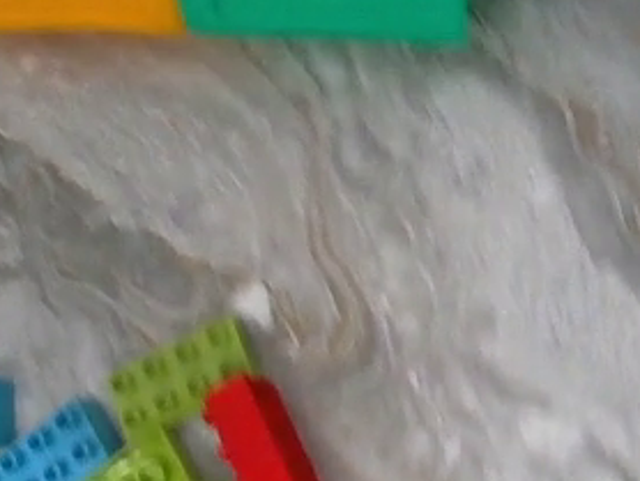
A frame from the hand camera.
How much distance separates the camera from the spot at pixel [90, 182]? 42.5 cm
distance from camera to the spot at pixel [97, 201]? 42.2 cm
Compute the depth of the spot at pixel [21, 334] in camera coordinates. 41.7 cm
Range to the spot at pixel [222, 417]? 34.1 cm
